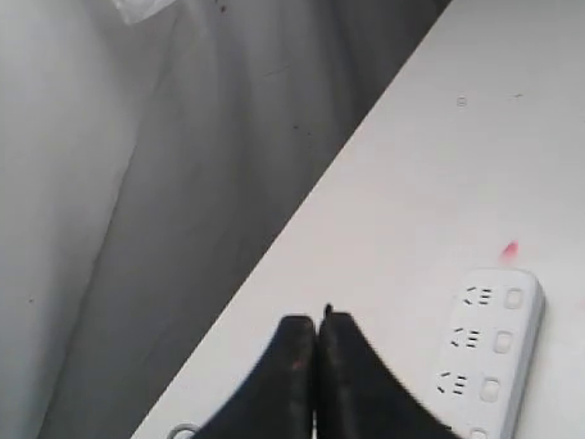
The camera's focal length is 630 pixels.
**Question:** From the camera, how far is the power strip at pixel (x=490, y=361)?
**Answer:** Roughly 20.2 inches.

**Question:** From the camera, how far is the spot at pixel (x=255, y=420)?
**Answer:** Roughly 3.1 inches.

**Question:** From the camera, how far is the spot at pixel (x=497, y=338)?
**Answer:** Roughly 20.6 inches.

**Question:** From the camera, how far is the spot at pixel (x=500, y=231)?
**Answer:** Roughly 25.0 inches.

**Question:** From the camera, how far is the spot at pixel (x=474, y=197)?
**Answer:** Roughly 27.0 inches.

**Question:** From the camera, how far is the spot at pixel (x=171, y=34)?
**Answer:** Roughly 40.6 inches.

